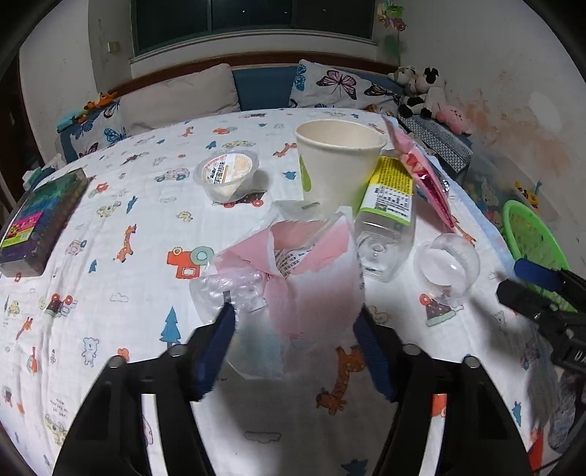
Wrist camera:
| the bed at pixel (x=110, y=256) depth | 0.18 m |
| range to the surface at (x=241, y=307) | 0.14 m |
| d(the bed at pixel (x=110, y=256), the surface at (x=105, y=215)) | 0.09 m |
